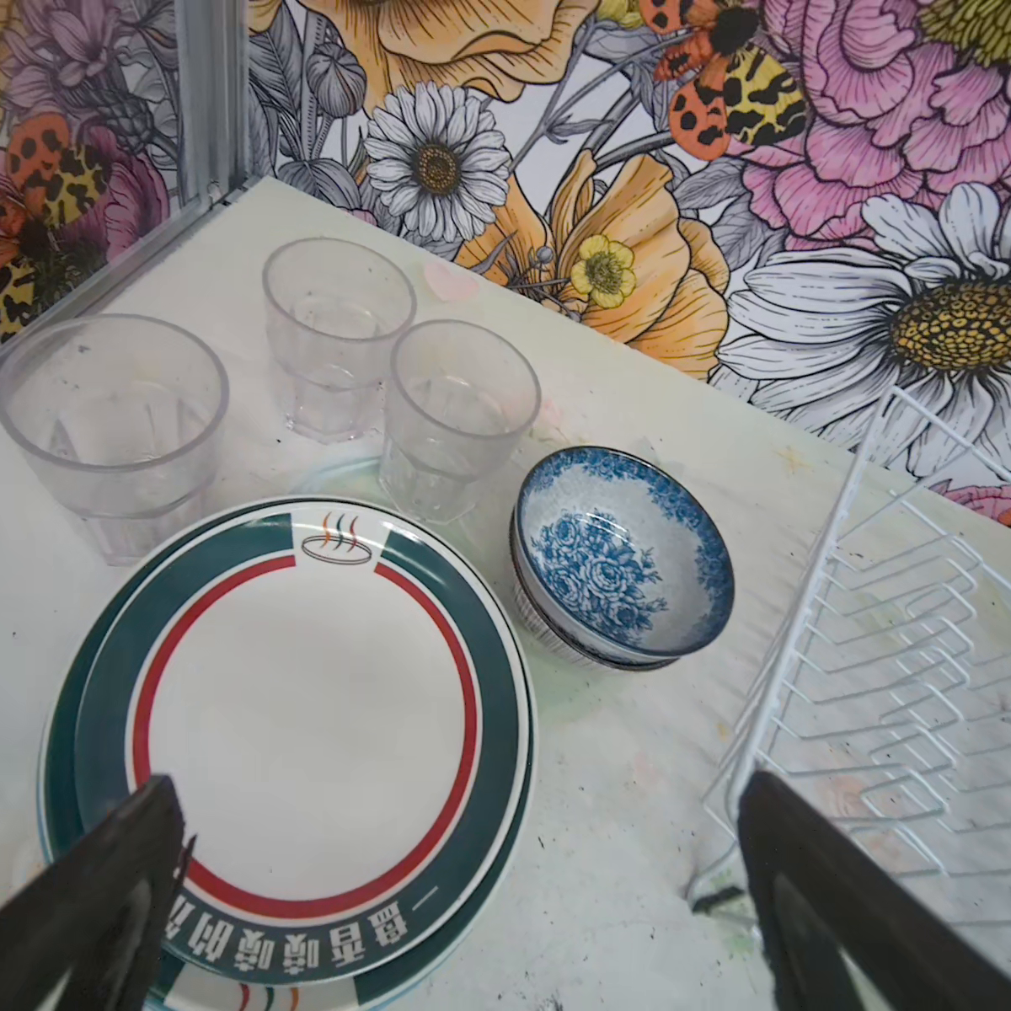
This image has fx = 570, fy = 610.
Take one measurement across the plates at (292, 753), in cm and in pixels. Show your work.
Actual span ≈ 18.9 cm
Opposite edges: (42, 747), (533, 760)
Apparent span = sqrt((533 - 42)^2 + (760 - 747)^2) = 491 px
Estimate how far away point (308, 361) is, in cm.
30.1
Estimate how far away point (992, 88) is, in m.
0.361
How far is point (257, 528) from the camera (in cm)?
27.6
